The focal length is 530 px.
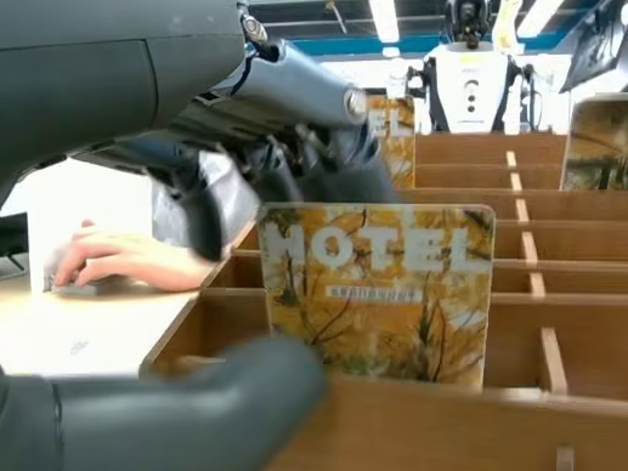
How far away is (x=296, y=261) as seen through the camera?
0.429 feet

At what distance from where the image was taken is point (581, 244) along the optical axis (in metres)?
0.18

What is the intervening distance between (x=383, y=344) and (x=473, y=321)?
23 millimetres

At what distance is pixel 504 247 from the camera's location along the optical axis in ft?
0.59

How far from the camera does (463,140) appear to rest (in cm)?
25.5

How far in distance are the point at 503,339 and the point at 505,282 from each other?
0.079 feet

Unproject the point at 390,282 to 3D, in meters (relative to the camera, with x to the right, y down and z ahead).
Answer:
(0.019, 0.011, 0.127)

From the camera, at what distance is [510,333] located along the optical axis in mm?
142

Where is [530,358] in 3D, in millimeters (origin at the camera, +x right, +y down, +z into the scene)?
(59, 34, 143)

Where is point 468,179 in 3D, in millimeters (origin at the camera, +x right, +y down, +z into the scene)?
(68, -25, 230)

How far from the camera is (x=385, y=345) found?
5.31 inches

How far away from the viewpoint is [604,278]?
0.15 metres

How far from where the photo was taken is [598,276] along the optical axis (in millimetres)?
155

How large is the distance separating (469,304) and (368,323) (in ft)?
0.08

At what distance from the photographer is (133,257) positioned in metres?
0.57
